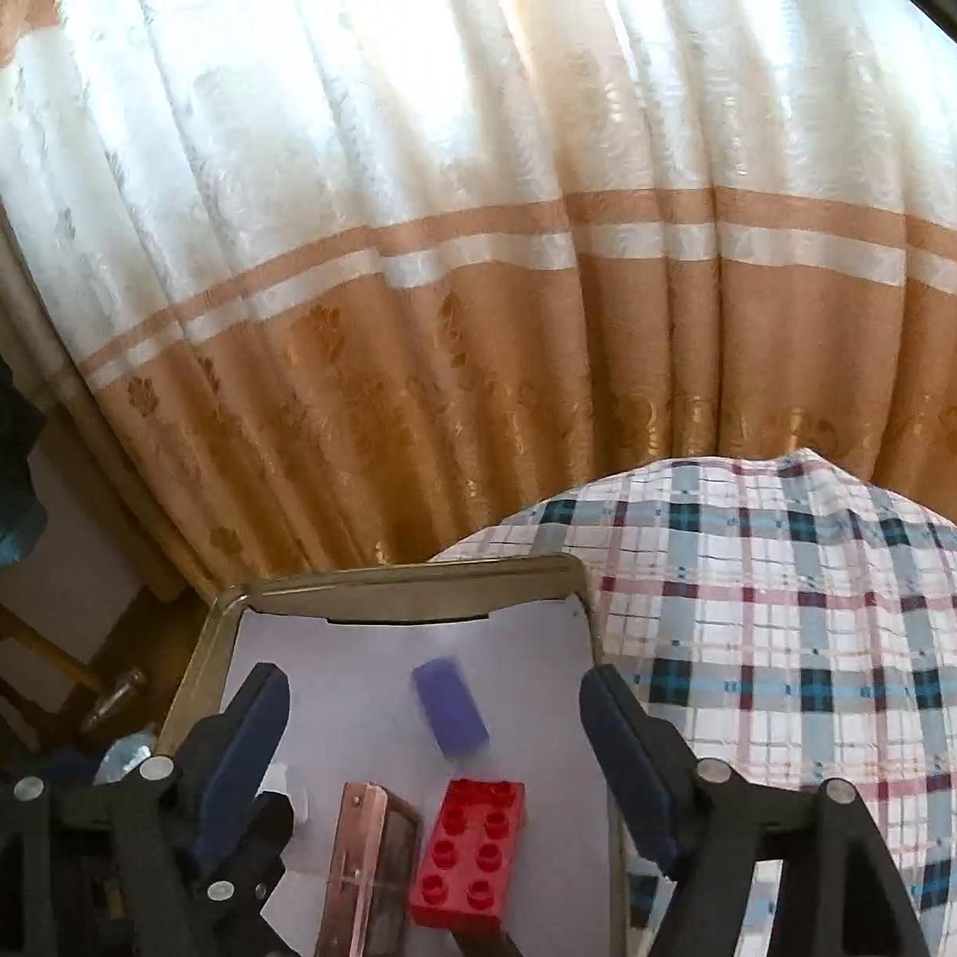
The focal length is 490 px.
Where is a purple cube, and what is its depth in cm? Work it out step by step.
Position in the image: (450, 708)
Endpoints: (426, 716), (471, 697)
Size in pixels = sqrt((471 - 426)^2 + (716 - 697)^2) = 49 px
True size ≈ 2.1 cm
Distance = focal length * true size / size in pixels = 490 * 2.1 / 49 = 21.0 cm
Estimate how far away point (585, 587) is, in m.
0.21
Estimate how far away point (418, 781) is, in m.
0.20
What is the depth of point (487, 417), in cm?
54.1
